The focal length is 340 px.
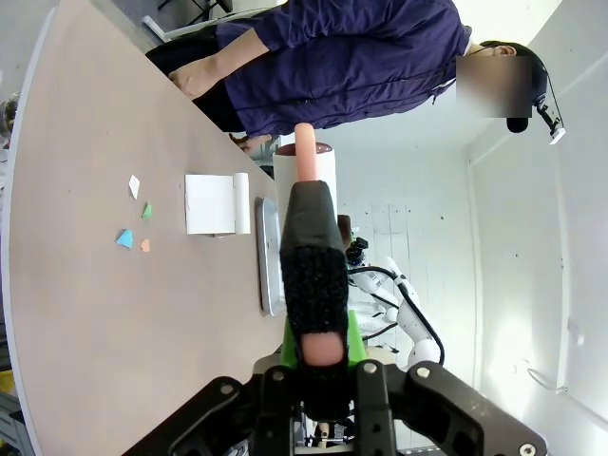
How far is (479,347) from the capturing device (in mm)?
3911

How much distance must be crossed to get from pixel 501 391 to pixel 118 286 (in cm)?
389.7

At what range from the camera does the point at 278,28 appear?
0.62 meters

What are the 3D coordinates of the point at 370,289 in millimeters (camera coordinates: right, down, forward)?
(253, 181, 1411)

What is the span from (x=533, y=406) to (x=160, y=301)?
10.548ft

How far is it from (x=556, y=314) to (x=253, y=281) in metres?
2.47

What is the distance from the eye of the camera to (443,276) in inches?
160.65

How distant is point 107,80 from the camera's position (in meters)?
0.33

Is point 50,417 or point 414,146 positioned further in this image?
point 414,146

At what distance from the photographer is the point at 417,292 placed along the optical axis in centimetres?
411.3

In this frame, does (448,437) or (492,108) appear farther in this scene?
(492,108)

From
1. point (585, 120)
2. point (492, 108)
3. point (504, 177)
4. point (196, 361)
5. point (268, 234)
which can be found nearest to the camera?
point (196, 361)

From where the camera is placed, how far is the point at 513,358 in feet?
9.51

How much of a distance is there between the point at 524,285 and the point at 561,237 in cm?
77.0

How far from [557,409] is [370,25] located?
9.383 feet

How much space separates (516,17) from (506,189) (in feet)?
5.65

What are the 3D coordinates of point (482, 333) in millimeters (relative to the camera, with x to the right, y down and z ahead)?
(2129, 1090, 3806)

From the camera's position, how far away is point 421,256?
413.9 centimetres

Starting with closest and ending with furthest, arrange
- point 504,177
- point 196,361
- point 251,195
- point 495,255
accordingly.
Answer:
point 196,361
point 251,195
point 504,177
point 495,255

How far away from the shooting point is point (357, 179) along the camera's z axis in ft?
14.03

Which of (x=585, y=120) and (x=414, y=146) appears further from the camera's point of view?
(x=414, y=146)

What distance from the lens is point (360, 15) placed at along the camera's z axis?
621 millimetres

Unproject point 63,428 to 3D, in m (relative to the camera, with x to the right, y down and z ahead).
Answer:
(-0.236, 0.174, 0.232)
